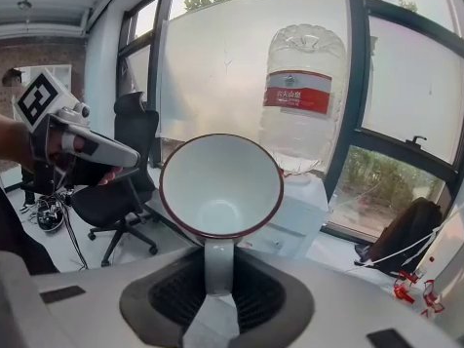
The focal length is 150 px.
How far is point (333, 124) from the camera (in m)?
0.352
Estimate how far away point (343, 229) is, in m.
0.856
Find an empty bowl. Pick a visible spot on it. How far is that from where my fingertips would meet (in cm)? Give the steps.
Where the fingertips would meet: at (213, 242), depth ≈ 10.7 cm
Empty bowl: at (219, 185), depth ≈ 11.0 cm
Forward = object depth - fingertip depth = 11.0 - 10.7 = 0.3 cm
Right of the fingertips ≈ 0.5 cm
Down from the fingertips ≈ -4.4 cm
Distance = √(forward² + right² + down²) = √(0.3² + 0.5² + (-4.4)²) = 4.4 cm
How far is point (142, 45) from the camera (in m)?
1.285
